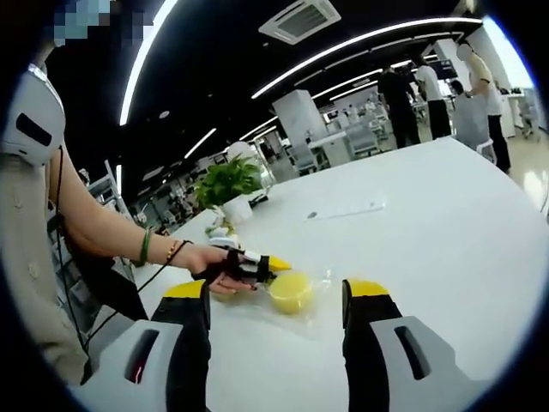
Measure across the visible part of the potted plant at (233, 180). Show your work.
Actual span ≈ 28.3 cm
Endpoints: (219, 207), (246, 159)
Span in the image = √((246 - 219)² + (207 - 159)²) = 55 px
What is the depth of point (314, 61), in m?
3.607
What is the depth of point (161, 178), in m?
5.153
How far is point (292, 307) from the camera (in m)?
0.275
